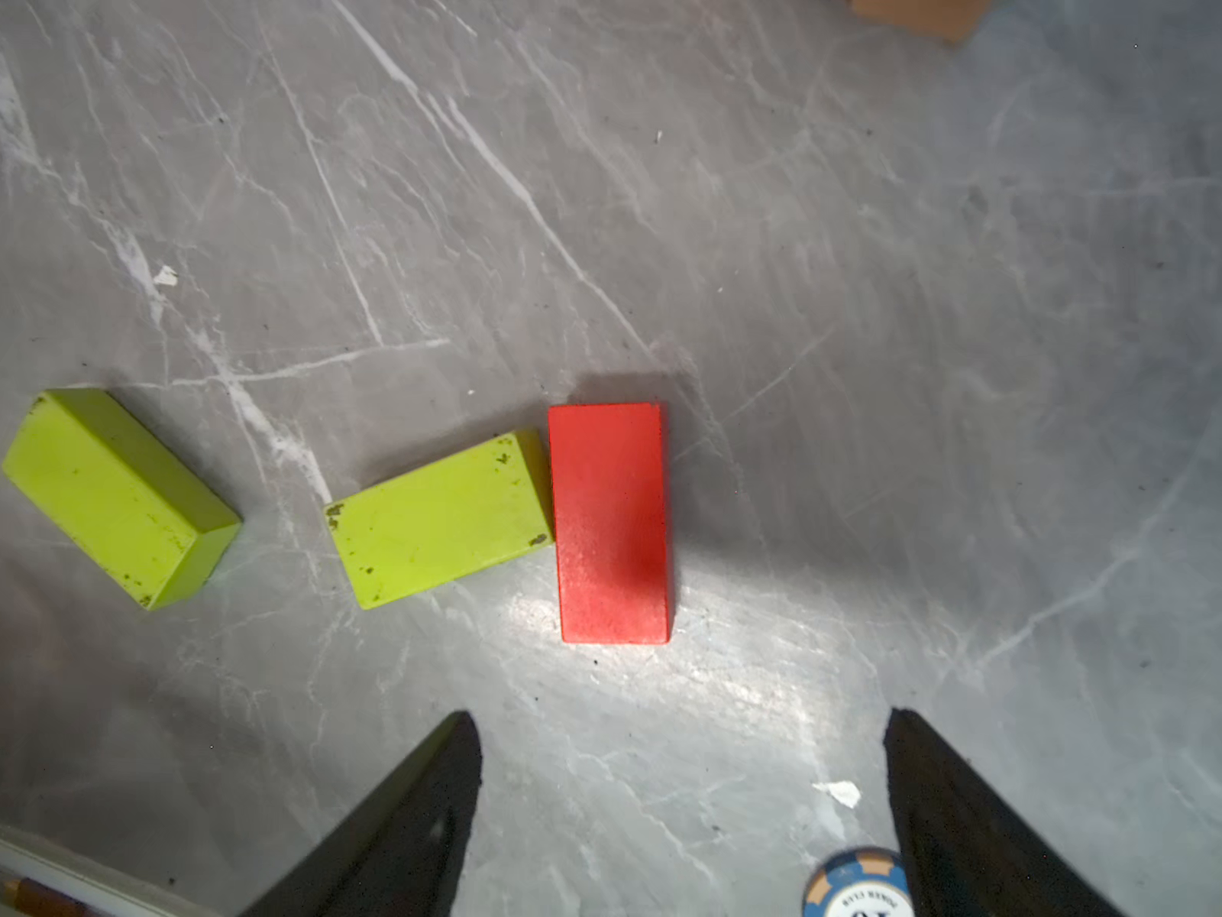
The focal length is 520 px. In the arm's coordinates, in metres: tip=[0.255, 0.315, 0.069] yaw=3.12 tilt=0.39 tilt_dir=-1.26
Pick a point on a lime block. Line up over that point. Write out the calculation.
Lime block: at (441, 520)
Going straight down, the gripper lands at: (701, 608)
Gap right in the picture ≈ -0.070 m
Gap up in the picture ≈ 0.027 m
Picture right, in the arm's axes = (cos(yaw), sin(yaw)) = (cos(3.12), sin(3.12)) = (-1.000, 0.022)
Picture up, in the arm's axes = (-sin(yaw), cos(yaw)) = (-0.022, -1.000)
Move = gap right × picture right + gap up × picture up = -0.070 × (-1.000, 0.022) + 0.027 × (-0.022, -1.000) = (0.069, -0.029) m
Goal = tip + move = (0.255, 0.315) + (0.069, -0.029) = (0.324, 0.286) m
Distance to move = √(0.069² + (-0.029)²) = 0.075 m
Lined up before moving (within 0.02 m)? 0.075 ≥ 0.02, so no
